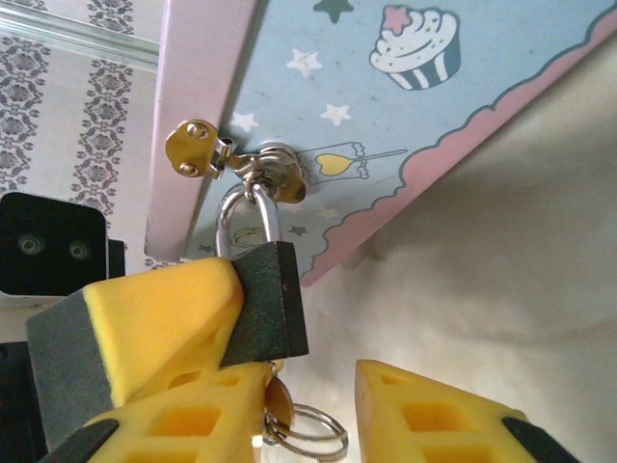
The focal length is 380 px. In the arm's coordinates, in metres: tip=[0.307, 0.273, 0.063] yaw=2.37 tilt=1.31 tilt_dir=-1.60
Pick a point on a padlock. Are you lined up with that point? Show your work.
Padlock: pixel (268, 332)
Spot straight below the gripper: (477, 375)
Error right in the image ≈ 0.002 m
Error up in the image ≈ 0.011 m
Image right, in the arm's axes = (cos(yaw), sin(yaw)) = (cos(2.37), sin(2.37)) = (-0.717, 0.697)
Image up, in the arm's axes = (-sin(yaw), cos(yaw)) = (-0.697, -0.717)
Move = error right × image right + error up × image up = 0.002 × (-0.717, 0.697) + 0.011 × (-0.697, -0.717) = (-0.009, -0.006) m
Target = tip + move = (0.307, 0.273) + (-0.009, -0.006) = (0.298, 0.267) m
Distance to move = √((-0.009)² + (-0.006)²) = 0.011 m
Lined up (within 0.02 m)? 0.011 < 0.02, so yes
